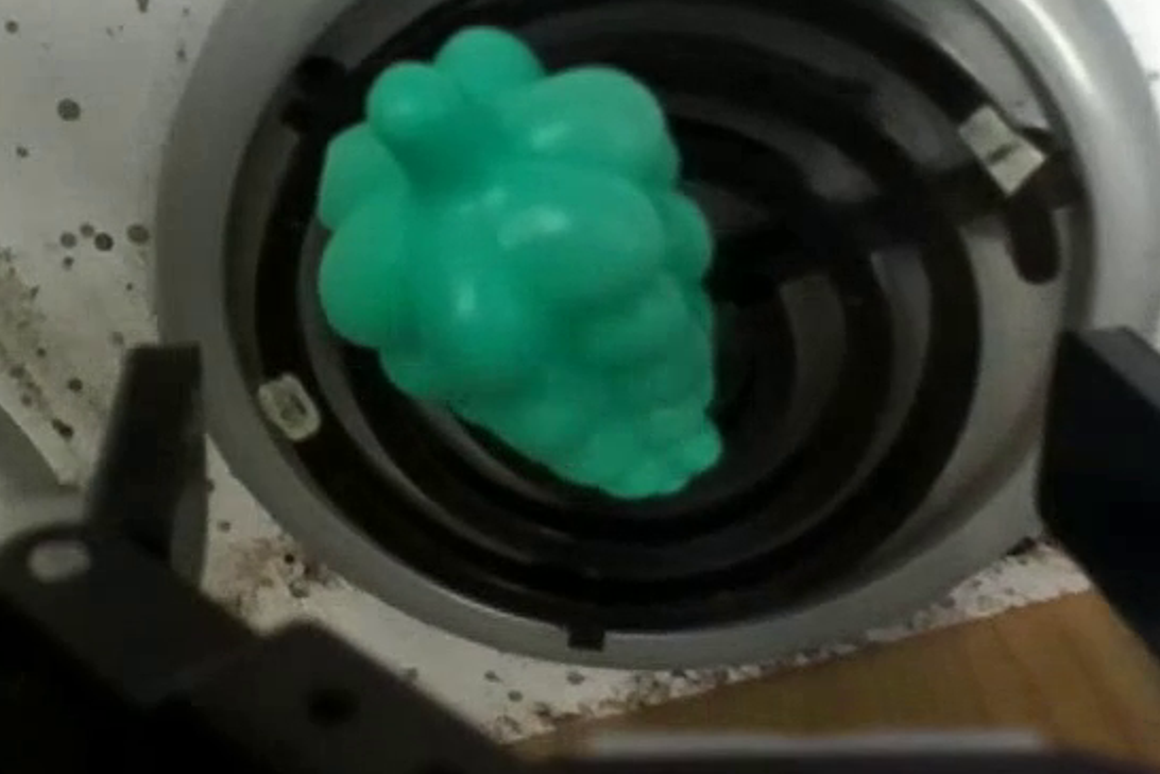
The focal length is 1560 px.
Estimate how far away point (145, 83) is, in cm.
21.3
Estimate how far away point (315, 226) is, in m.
0.198
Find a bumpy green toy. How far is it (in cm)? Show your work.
Pixel: (517, 251)
Opposite edges: (503, 33), (524, 454)
Span in the image = sqrt((524 - 503)**2 + (454 - 33)**2) = 422 px
Real span ~ 4.5 cm
Distance from the camera = focal length * real span / span in the image = 1560 * 4.5 / 422 = 16.6 cm
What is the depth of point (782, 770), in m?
0.095
